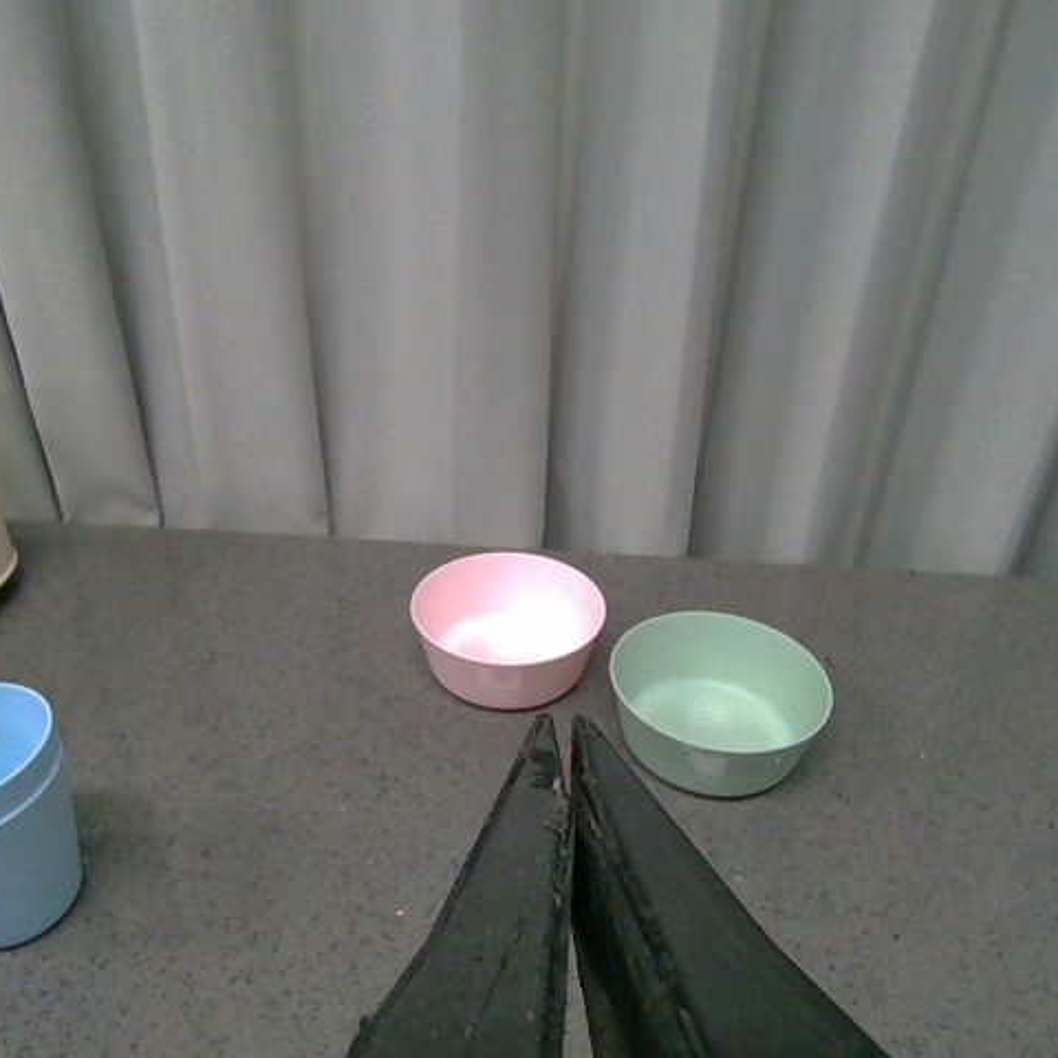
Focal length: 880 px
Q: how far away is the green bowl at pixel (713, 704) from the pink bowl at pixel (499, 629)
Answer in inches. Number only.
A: 5.7
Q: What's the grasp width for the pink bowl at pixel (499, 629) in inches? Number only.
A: 4.4
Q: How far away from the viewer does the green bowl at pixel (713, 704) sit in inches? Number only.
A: 20.5
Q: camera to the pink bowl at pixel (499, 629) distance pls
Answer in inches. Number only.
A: 23.0
